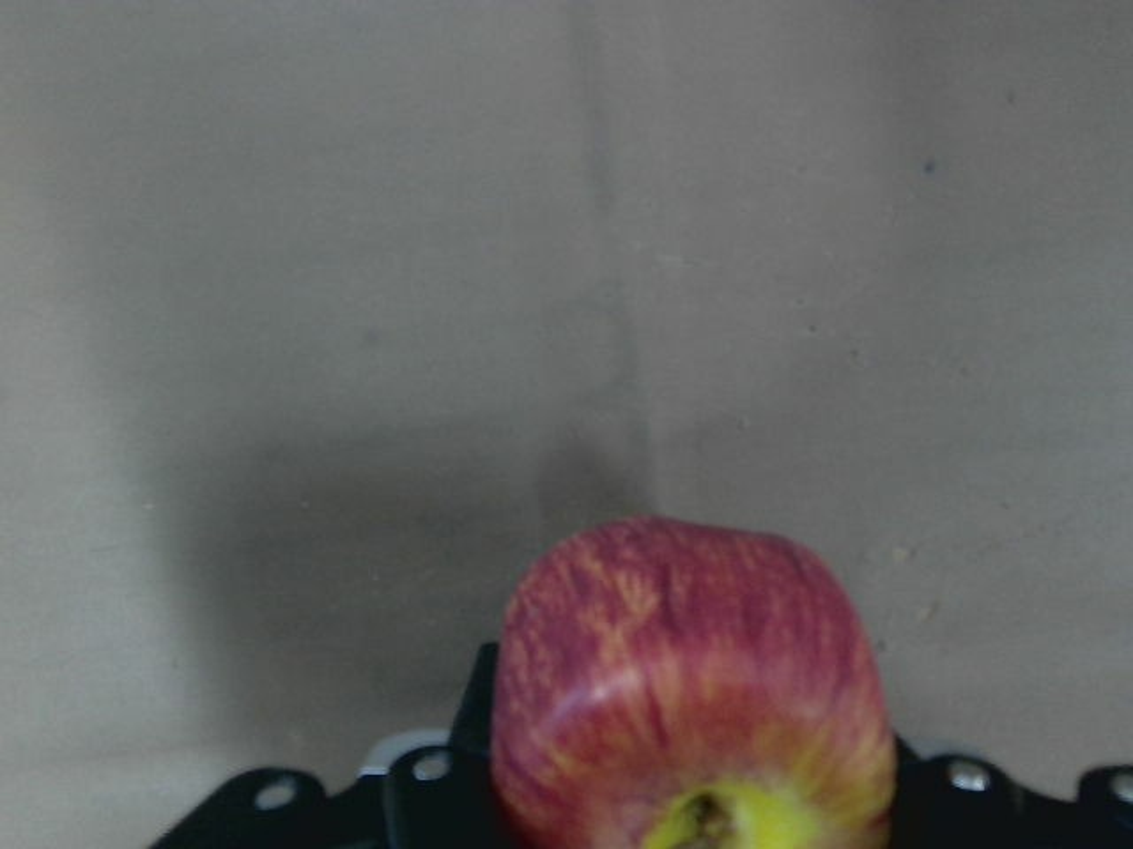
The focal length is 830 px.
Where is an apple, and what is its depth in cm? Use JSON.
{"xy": [691, 703], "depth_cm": 10.2}
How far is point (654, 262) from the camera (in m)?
0.155
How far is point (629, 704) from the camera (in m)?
0.102
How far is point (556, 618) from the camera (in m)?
0.113
